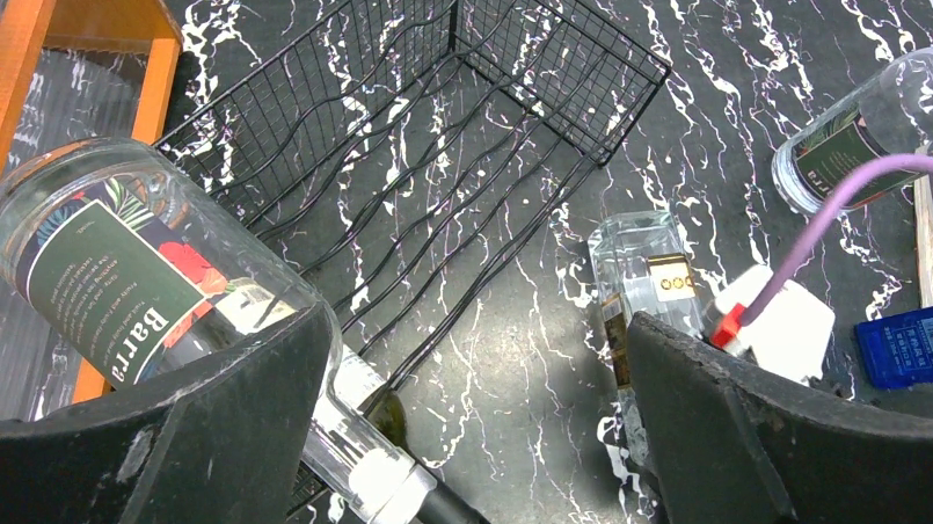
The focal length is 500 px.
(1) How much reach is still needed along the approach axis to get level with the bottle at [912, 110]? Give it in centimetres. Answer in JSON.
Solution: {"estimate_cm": 23.9}
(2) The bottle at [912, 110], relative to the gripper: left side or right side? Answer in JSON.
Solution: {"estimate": "right"}
